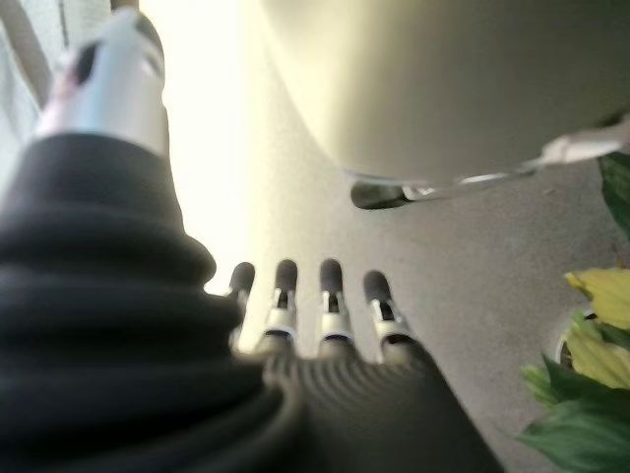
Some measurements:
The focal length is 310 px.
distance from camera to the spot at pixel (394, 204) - 0.614 m
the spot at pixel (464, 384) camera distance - 0.582 m
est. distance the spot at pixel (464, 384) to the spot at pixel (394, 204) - 0.354 m
